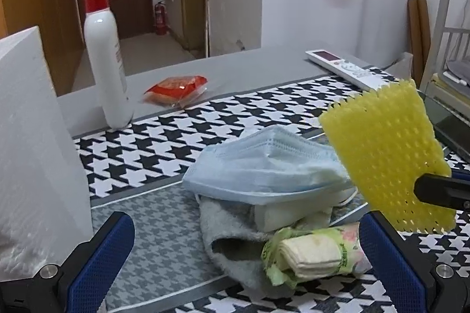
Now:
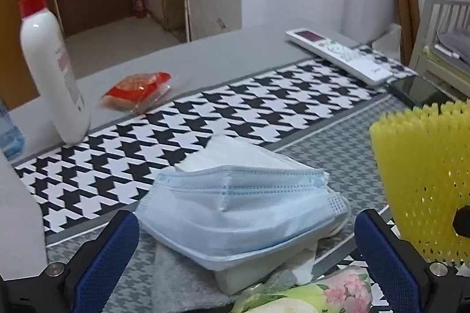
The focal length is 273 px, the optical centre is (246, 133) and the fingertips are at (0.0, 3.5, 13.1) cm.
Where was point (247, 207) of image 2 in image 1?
[284, 159]
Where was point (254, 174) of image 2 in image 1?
[290, 137]
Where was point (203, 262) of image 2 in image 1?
[249, 198]
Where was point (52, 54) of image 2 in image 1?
[112, 47]
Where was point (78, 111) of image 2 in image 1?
[126, 100]
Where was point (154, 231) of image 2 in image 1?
[204, 185]
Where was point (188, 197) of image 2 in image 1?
[234, 157]
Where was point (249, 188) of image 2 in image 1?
[286, 145]
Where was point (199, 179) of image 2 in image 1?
[245, 142]
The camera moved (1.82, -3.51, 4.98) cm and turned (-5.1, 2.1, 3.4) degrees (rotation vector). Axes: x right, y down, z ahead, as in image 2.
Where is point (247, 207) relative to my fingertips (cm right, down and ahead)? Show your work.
Same point in image 1: (284, 159)
Lens distortion: small
Corrected for the turn = (284, 159) rotated by (5.1, -2.1, -3.4) degrees = (274, 133)
Parallax in y = 133 - 207 = -74 px
Pixels from centre = 133 - 133 = 0 px
Depth = (focal length * move down - pixels from centre * move ahead) / parallax = (273 * (-3.51) - 0 * 4.98) / (-74) = (-958.23 - 0) / (-74) = -958.23 / (-74) = 12.9 cm
Right of the camera = (x - centre x) * depth / focal length = (247 - 246) * 12.9 / 273 = 0.0 cm
Down from the camera = (y - centre y) * depth / focal length = (207 - 133) * 12.9 / 273 = 3.5 cm
Offset = (right, down, depth) - fingertips = (0.0, 3.5, 12.9) - (0.0, 3.5, 13.1) = (0.0, 0.0, -0.2) cm
If I closed now, would that point be between the fingertips? yes
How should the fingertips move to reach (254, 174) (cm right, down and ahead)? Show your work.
Same point in image 1: (290, 137)
Lens distortion: small
Corrected for the turn = (290, 137) rotated by (5.1, -2.1, -3.4) degrees = (279, 110)
Parallax in y = 110 - 174 = -64 px
Pixels from centre = 110 - 133 = -23 px
Depth = (focal length * move down - pixels from centre * move ahead) / parallax = (273 * (-3.51) - (-23) * 4.98) / (-64) = (-958.23 - (-114.54)) / (-64) = -843.69 / (-64) = 13.2 cm
Right of the camera = (x - centre x) * depth / focal length = (254 - 246) * 13.2 / 273 = 0.4 cm
Down from the camera = (y - centre y) * depth / focal length = (174 - 133) * 13.2 / 273 = 2.0 cm
Offset = (right, down, depth) - fingertips = (0.4, 2.0, 13.2) - (0.0, 3.5, 13.1) = (0.4, -1.5, 0.1) cm
If I closed now, would that point be between the fingertips? maybe
